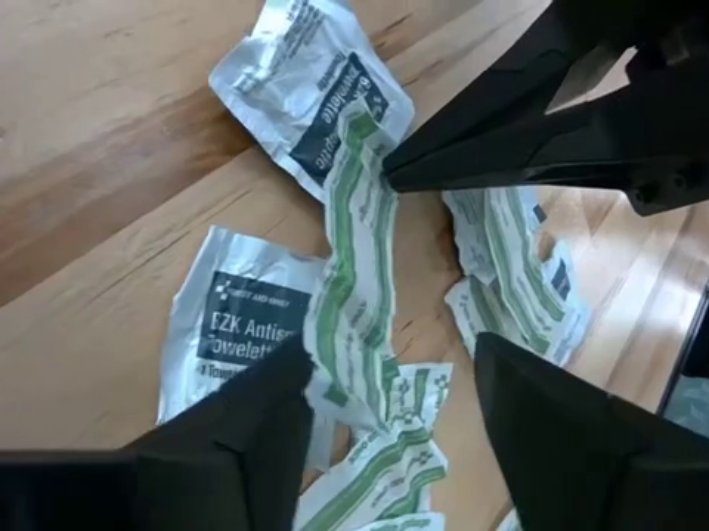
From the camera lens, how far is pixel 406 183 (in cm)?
12.9

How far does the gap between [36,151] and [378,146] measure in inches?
3.25

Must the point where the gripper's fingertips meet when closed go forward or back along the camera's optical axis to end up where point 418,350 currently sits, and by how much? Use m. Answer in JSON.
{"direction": "forward", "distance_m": 0.049}

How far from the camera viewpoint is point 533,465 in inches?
3.01

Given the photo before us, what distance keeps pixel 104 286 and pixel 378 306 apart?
0.07 m

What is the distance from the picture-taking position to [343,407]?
13.3 cm

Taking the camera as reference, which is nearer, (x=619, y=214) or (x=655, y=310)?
(x=619, y=214)

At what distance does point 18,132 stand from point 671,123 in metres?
0.13

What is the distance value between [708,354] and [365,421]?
60.9 centimetres

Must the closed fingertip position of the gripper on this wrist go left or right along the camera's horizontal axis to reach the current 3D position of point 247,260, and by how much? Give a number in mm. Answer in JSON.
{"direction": "left", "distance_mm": 35}

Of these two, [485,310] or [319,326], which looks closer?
[319,326]

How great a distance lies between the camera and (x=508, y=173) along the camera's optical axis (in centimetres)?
12.0

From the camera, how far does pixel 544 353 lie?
0.21 meters

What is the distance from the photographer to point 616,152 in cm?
11.0

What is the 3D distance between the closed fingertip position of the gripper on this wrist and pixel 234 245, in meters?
0.04

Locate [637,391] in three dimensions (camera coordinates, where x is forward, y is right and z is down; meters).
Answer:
(0.316, 0.188, 0.084)

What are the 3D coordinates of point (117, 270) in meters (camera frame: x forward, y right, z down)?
(0.094, -0.047, 0.001)

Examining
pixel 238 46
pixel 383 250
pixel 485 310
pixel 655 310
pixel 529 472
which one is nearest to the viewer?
pixel 529 472

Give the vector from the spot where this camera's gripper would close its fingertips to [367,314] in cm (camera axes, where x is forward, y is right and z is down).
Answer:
(2.7, -0.6, -0.6)

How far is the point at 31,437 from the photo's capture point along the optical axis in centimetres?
8.6

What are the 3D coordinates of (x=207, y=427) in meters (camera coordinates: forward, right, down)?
(0.061, -0.019, 0.021)

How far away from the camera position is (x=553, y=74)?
11.5 cm

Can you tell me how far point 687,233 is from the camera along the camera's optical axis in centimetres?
37.2

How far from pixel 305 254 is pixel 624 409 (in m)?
0.08

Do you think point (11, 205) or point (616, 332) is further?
point (616, 332)

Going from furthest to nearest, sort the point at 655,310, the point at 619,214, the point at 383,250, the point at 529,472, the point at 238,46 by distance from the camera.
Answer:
1. the point at 655,310
2. the point at 619,214
3. the point at 383,250
4. the point at 238,46
5. the point at 529,472

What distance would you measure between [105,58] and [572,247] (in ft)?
0.69
